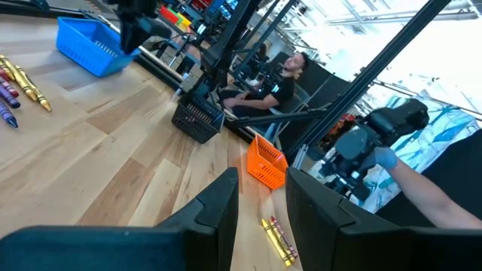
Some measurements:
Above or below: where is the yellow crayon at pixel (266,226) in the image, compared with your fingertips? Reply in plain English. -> In the image, the yellow crayon at pixel (266,226) is below the fingertips.
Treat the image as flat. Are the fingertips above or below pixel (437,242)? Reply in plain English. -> In the image, the fingertips are above pixel (437,242).
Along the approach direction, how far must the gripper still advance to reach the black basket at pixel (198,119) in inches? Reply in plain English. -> Looks like 16.2in.
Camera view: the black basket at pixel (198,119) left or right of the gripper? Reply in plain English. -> For the black basket at pixel (198,119), it's left.
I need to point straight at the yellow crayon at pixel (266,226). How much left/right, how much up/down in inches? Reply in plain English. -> Move the gripper 1.4in right and 10.5in down.
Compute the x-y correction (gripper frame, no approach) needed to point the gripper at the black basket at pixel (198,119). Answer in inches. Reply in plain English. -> Shift 4.2in left and 3.5in down.
